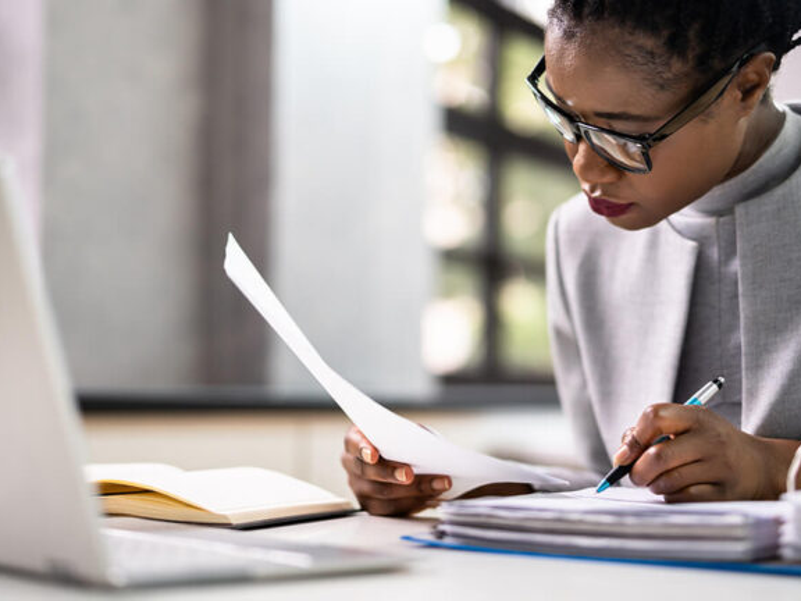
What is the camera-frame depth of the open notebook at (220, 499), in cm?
105.6
